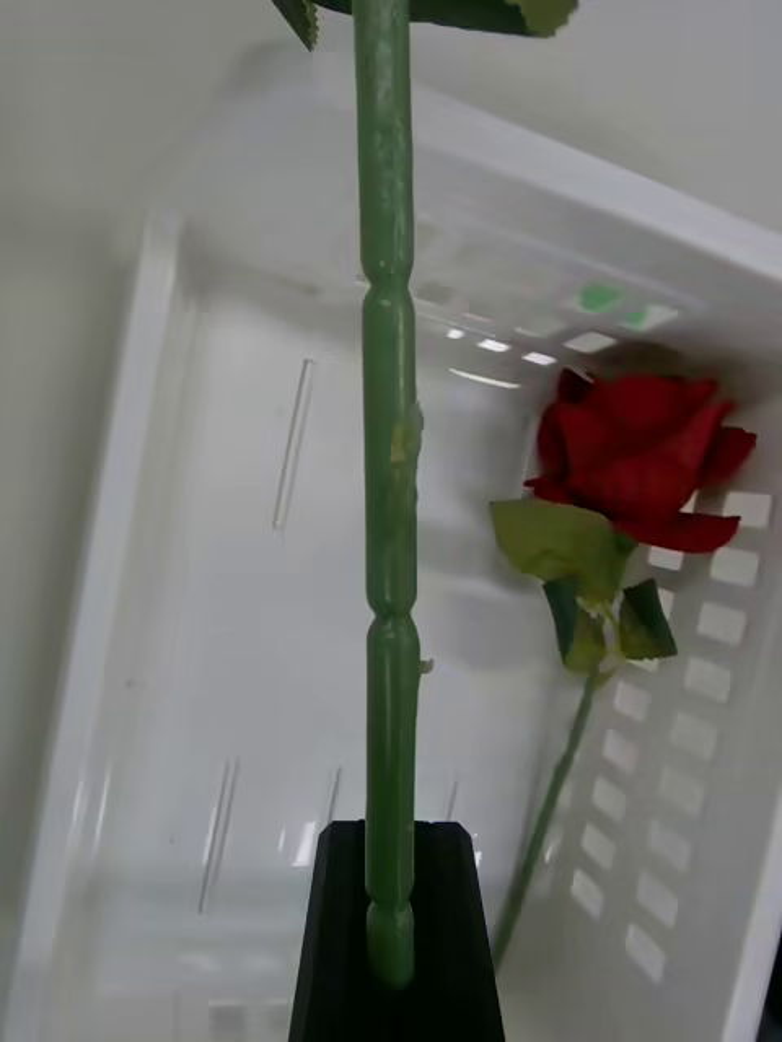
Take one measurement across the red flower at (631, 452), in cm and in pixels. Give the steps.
True size ≈ 8.3 cm
Edge pixels: (538, 433), (733, 473)
Apparent size = √((733 − 538)² + (473 − 433)²) = 199 px
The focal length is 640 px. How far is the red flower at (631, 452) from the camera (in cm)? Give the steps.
Depth = focal length × true size ÷ apparent size = 640 × 8.3 ÷ 199 = 26.7 cm
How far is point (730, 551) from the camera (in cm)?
27.5
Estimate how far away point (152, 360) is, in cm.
23.3
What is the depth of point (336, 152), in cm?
18.3
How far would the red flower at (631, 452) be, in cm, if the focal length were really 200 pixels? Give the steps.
Depth = focal length × true size ÷ apparent size = 200 × 8.3 ÷ 199 = 8.3 cm
